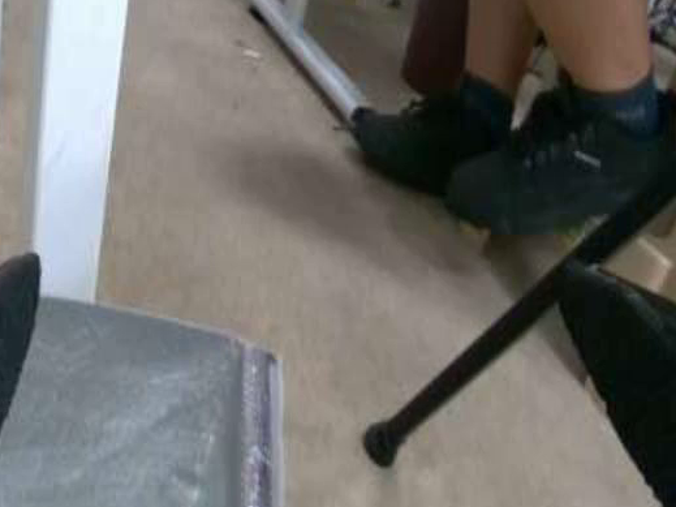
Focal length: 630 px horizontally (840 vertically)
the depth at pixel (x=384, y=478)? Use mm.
561mm.
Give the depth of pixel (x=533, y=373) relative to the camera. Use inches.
30.1in.
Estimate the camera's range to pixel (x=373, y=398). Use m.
0.628m.
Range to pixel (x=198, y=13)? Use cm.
132.5cm.
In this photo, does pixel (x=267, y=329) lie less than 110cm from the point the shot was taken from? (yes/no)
Yes.
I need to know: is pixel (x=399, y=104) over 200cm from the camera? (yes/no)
No.
